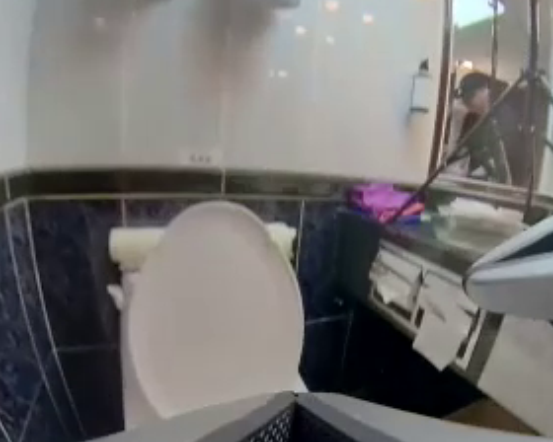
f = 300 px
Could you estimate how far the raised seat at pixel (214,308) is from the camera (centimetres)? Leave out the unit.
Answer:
56.5
